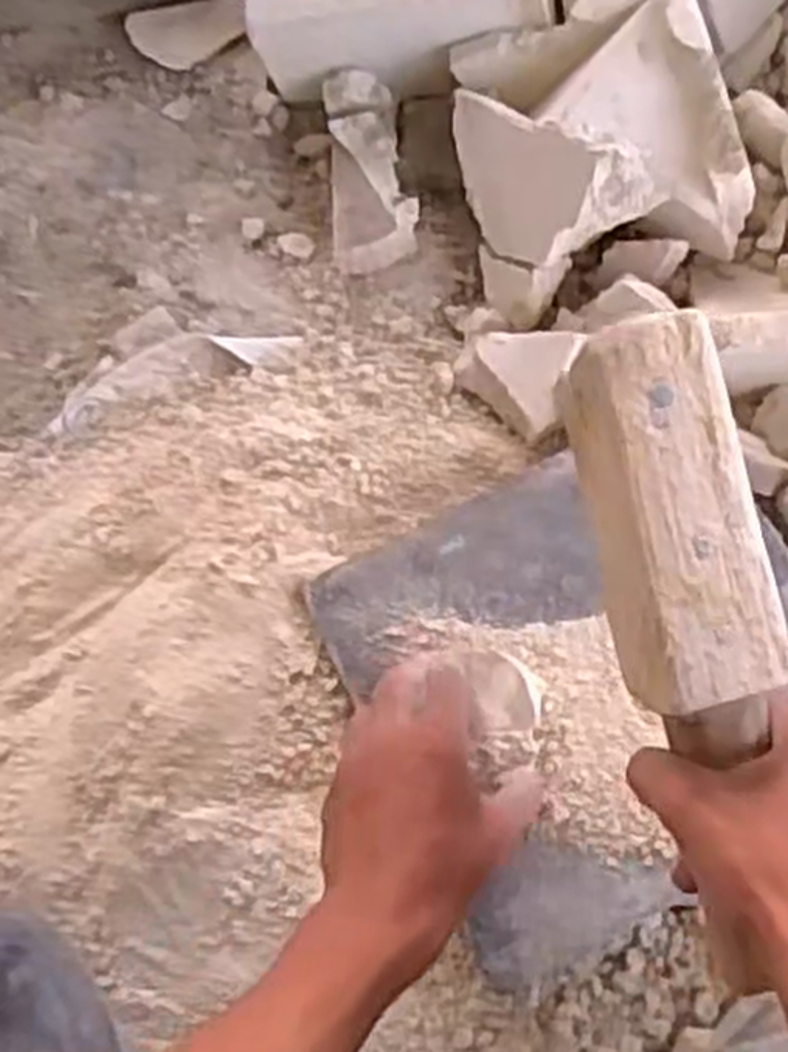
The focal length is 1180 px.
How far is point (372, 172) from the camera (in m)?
0.793
